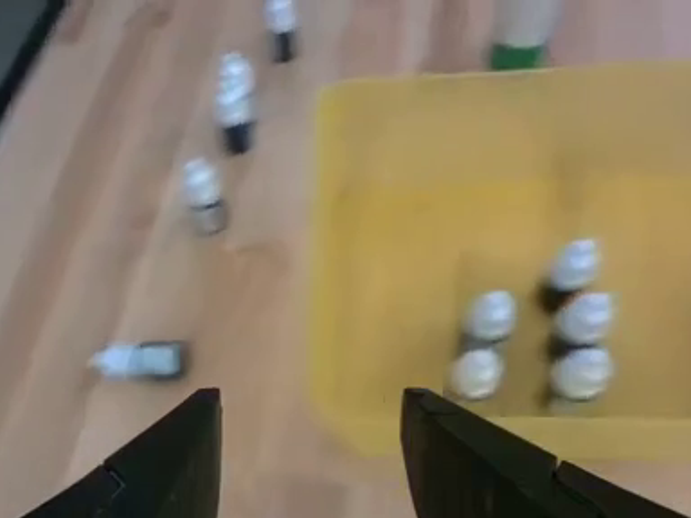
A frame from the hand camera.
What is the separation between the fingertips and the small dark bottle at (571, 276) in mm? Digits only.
204
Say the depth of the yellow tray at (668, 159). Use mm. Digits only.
326
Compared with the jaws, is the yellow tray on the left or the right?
right
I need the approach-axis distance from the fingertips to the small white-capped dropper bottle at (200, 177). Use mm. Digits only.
227
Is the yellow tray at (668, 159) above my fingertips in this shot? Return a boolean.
True
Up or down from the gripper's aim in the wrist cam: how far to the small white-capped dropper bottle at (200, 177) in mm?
up 16
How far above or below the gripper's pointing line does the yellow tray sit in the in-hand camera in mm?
up 25
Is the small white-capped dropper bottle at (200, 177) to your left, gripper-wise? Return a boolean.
True
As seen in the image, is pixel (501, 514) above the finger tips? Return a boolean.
False
